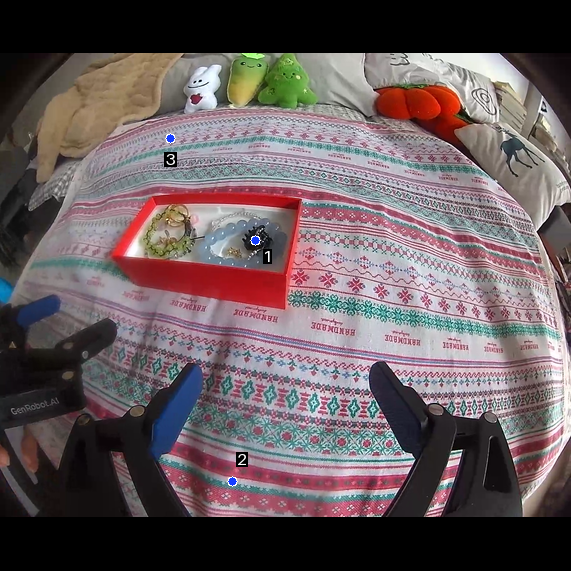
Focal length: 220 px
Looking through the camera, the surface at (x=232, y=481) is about 0.125 meters away.
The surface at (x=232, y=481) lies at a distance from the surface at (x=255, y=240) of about 0.203 meters.
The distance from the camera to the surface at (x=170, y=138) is 0.338 meters.
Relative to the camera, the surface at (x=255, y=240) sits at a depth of 0.187 meters.
